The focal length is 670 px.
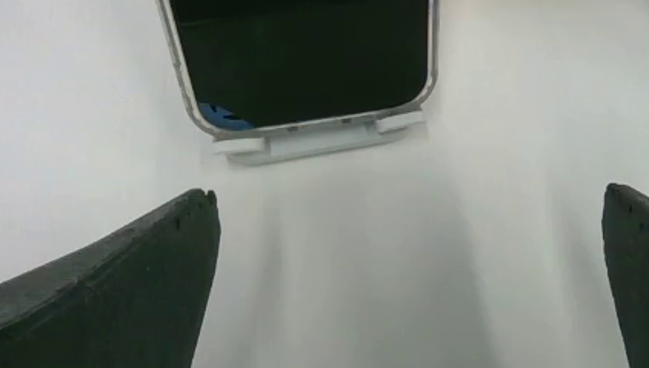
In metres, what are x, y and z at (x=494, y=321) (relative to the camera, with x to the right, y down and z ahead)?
(0.051, 0.041, 0.198)

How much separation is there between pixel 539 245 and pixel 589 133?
0.047 meters

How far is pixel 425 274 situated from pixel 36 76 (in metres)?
0.152

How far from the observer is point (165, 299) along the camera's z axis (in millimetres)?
123

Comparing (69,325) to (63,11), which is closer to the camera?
(69,325)

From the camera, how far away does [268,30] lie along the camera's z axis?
18.3cm

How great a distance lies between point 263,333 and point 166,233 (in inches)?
3.40

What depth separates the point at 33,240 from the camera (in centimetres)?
21.9

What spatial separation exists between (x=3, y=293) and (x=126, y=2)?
0.598 ft

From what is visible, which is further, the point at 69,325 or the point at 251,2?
the point at 251,2

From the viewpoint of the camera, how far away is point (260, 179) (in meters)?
0.223

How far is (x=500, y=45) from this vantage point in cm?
23.9

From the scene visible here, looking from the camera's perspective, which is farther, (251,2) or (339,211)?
(339,211)

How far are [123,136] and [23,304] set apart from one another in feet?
0.480

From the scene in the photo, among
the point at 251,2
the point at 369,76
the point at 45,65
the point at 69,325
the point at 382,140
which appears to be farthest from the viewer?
the point at 45,65

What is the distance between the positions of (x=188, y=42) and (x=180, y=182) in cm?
5.6

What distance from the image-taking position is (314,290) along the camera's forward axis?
8.11 inches

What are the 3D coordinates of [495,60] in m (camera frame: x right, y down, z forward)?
(0.063, -0.045, 0.236)

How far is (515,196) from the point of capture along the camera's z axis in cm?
21.4

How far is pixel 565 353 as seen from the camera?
192 millimetres

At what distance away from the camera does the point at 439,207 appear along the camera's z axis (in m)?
0.214

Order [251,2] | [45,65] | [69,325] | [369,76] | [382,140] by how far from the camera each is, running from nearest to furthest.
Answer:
[69,325], [251,2], [369,76], [382,140], [45,65]

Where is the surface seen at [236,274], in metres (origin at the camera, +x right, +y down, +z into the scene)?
(-0.026, 0.027, 0.210)
